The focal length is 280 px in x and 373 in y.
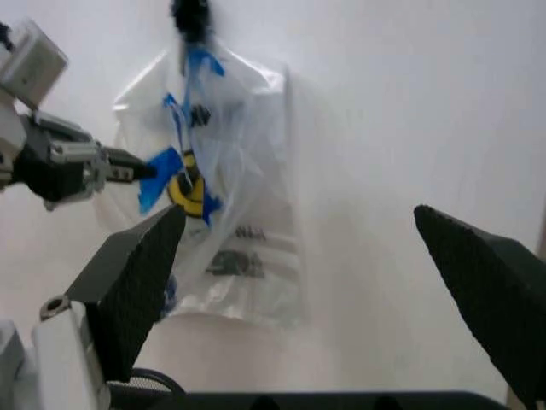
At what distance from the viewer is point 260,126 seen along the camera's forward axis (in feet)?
1.260

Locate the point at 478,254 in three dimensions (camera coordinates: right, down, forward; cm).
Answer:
(6.5, 1.1, 8.5)

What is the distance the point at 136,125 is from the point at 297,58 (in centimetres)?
27.3

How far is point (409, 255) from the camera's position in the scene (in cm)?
44.9

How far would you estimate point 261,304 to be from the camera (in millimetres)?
462

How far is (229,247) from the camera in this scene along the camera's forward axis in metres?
0.481

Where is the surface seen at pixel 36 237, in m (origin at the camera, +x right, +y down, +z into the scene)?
(-0.483, 0.048, 0.567)

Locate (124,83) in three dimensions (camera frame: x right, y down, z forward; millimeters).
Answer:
(-244, -155, 461)

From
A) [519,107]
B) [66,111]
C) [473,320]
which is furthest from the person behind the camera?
[66,111]

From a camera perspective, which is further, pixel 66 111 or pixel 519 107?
pixel 66 111

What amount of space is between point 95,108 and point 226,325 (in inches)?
14.84

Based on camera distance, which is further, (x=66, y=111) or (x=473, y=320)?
(x=66, y=111)

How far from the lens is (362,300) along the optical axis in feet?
1.573

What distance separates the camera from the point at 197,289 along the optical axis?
49.4cm

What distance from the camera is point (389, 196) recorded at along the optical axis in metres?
0.433

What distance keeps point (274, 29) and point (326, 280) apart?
0.315 metres

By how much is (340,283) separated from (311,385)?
0.176m

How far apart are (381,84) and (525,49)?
181 mm

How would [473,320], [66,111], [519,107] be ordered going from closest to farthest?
1. [473,320]
2. [519,107]
3. [66,111]

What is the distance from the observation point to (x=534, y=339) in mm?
69

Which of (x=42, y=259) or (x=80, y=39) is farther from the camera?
(x=42, y=259)

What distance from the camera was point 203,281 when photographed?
1.614ft

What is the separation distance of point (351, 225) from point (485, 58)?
0.249m
